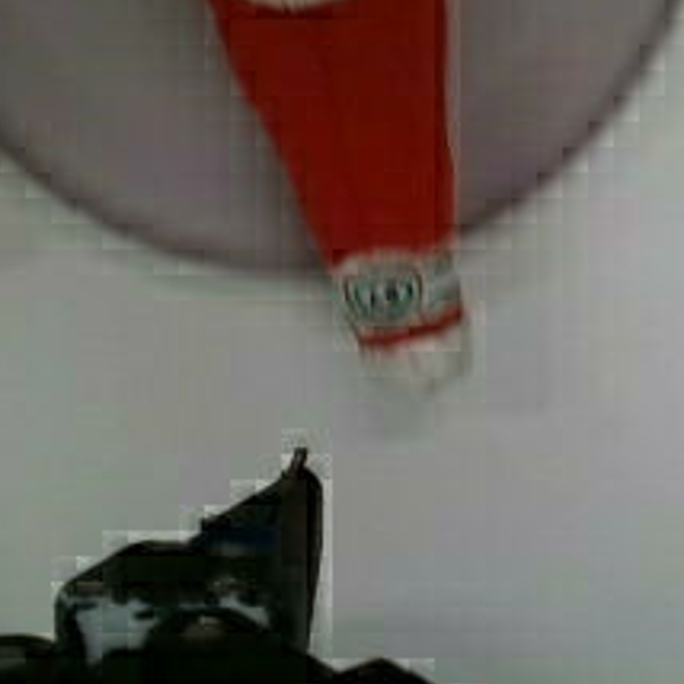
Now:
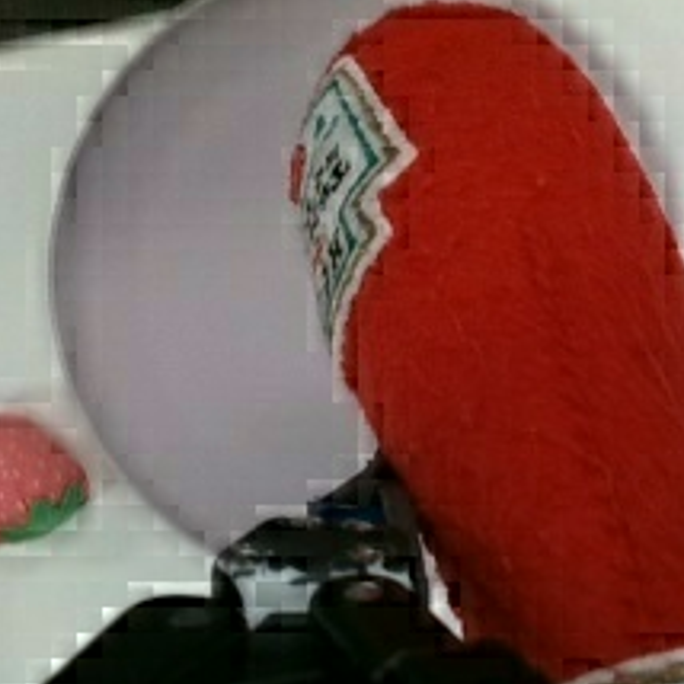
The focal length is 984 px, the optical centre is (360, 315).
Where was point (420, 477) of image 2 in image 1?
moved
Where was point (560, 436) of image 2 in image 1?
moved
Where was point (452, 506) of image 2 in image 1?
moved
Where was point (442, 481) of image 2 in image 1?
moved
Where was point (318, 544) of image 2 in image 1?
on the gripper
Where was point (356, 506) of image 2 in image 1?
on the gripper
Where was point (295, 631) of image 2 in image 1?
on the gripper
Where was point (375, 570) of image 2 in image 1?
on the gripper
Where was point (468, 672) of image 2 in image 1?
on the gripper
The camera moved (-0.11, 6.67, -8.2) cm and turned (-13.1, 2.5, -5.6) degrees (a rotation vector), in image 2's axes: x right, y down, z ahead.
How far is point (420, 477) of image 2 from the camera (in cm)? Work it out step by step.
In image 1: it moved, so can't triangulate
Depth by eye ≈ 14.2 cm
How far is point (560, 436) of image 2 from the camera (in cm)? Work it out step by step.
In image 1: it moved, so can't triangulate
Depth by eye ≈ 13.1 cm
